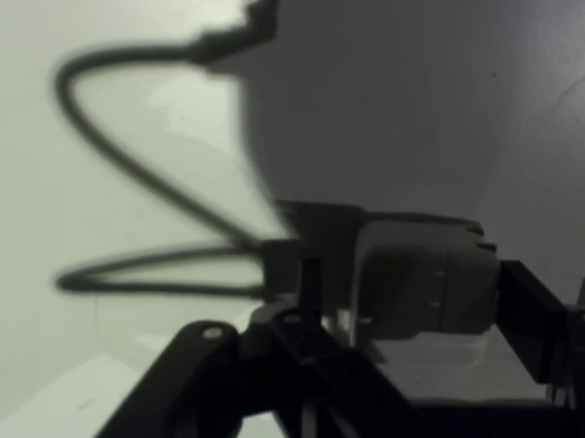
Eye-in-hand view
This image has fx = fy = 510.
[INFO] point (124, 419) depth from viewpoint: 9.1 centimeters
[INFO] nearer to lens (point (157, 160) / point (309, 287)): point (309, 287)
[INFO] point (141, 11) distance from viewpoint: 16.2 centimeters
[INFO] point (299, 97) depth estimate: 16.8 centimeters
[INFO] direct distance point (301, 18)–point (299, 97): 2.4 centimeters
[INFO] sensor-to-point (301, 18) distance: 15.9 centimeters
